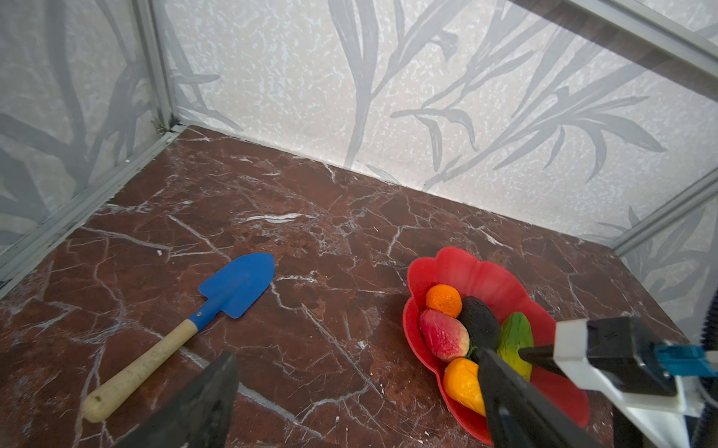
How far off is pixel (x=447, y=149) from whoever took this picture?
Roughly 0.575m from the viewpoint.

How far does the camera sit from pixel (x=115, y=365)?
Somewhere near 0.238m.

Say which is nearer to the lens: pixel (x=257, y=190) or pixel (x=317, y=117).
Pixel (x=257, y=190) is closest.

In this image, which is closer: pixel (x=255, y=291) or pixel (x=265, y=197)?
That's pixel (x=255, y=291).

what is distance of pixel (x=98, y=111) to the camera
It's roughly 0.397m from the lens.

